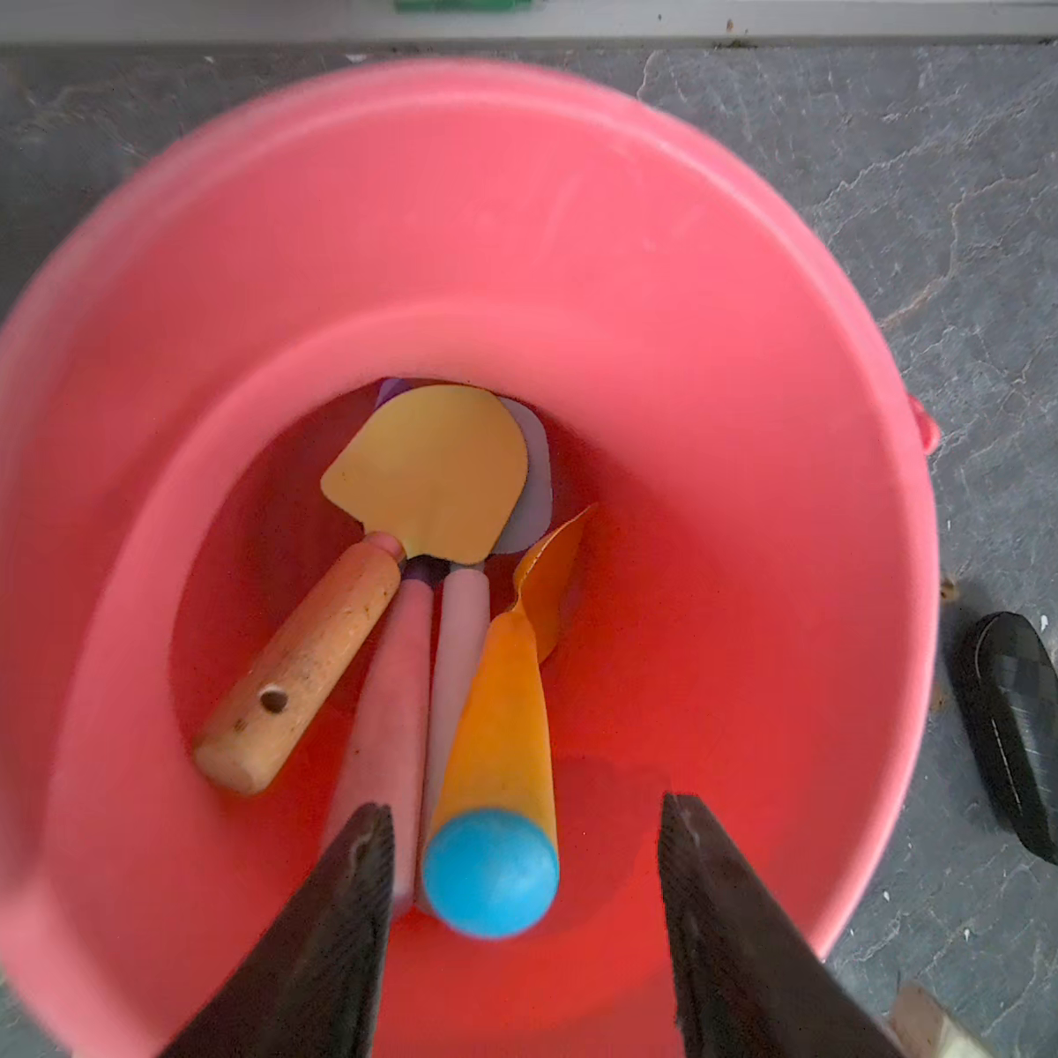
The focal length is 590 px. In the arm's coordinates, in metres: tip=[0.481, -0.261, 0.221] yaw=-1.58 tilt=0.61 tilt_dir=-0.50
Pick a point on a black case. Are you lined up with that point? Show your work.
Black case: pixel (1024, 733)
Where the gripper would land if lowered straight down: (511, 816)
Offset right in the picture ≈ 0.374 m
Offset up in the picture ≈ -0.063 m (as if seen from straight overhead; perspective puts the point's pixel above the landing spot)
Picture right, in the arm's axes = (cos(yaw), sin(yaw)) = (cos(-1.58), sin(-1.58)) = (-0.009, -1.000)
Picture up, in the arm's axes = (-sin(yaw), cos(yaw)) = (1.000, -0.009)
Move = offset right × picture right + offset up × picture up = 0.374 × (-0.009, -1.000) + (-0.063) × (1.000, -0.009) = (-0.066, -0.373) m
Goal = tip + move = (0.481, -0.261) + (-0.066, -0.373) = (0.415, -0.634) m
Length of the move = √((-0.066)² + (-0.373)²) = 0.379 m
Lined up (within 0.02 m)? 0.379 ≥ 0.02, so no
